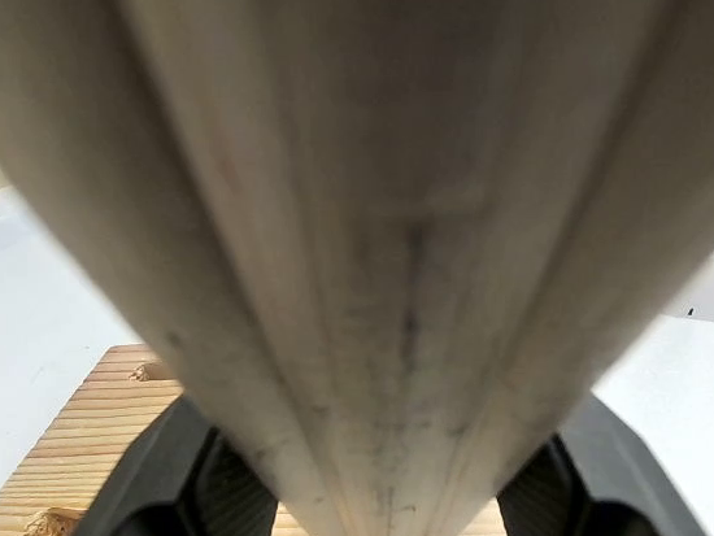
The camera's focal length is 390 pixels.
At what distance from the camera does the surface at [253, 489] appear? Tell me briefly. Looks like 66 millimetres.
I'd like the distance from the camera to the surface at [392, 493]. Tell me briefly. Around 64 millimetres.
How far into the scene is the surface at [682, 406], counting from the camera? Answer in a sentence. It's 172 millimetres away.
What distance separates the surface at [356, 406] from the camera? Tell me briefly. Approximately 49 millimetres.
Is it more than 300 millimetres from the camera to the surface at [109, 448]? no
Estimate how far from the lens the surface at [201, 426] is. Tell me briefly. Roughly 61 millimetres from the viewpoint.
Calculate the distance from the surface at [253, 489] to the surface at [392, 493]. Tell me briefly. Just about 24 millimetres.
